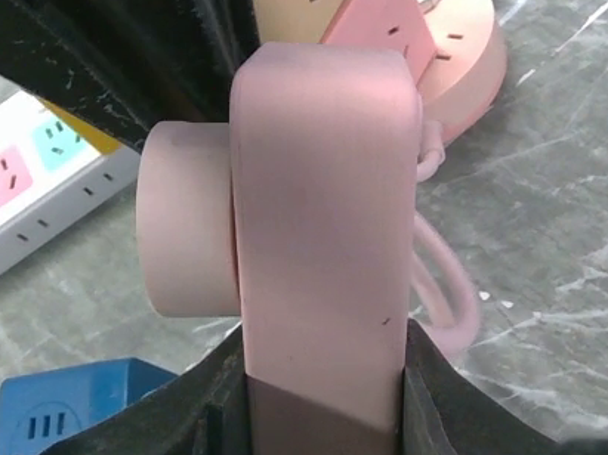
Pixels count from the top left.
### Which of these is closer to the viewer: pixel (602,198) or pixel (369,214)?
Pixel (369,214)

### how far pixel (376,157) from pixel (561,179)
A rough figure will do.
224 mm

### Please report the distance between the lens and pixel (484,362). A rough figure will do.
265 mm

### Pixel (561,179) vs pixel (401,130), which is nearer the lens?
Pixel (401,130)

### Please report the distance between the lens and pixel (376,157). A rough figure will do.
91 mm

### Between pixel (401,130) and pixel (484,362), how far is it? A rough figure will do.
199 mm

### How far is pixel (369,214) to pixel (130,117)? A rough figure will do.
60 mm

### Can you tell how far pixel (130,117) is from the camera? A rough figure will do.
131 mm

